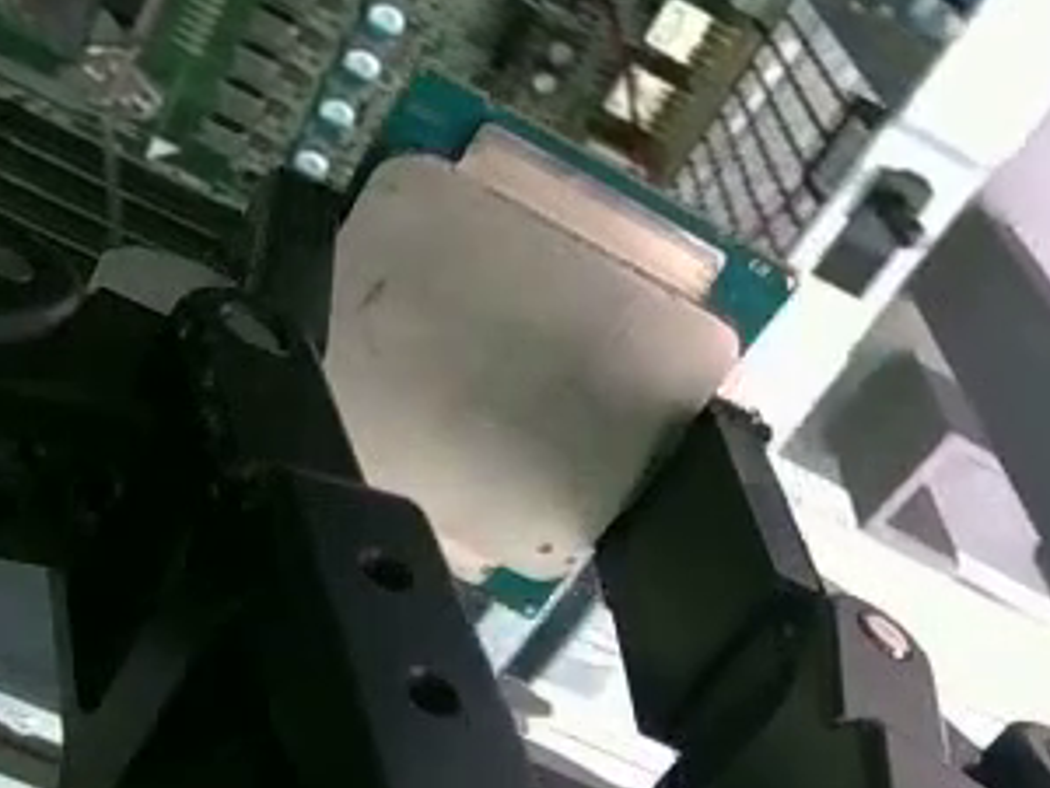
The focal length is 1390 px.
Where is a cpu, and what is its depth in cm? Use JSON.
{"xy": [523, 365], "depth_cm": 14.6}
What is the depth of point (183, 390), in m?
0.106
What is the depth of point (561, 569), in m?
0.161
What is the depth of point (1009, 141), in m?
0.188
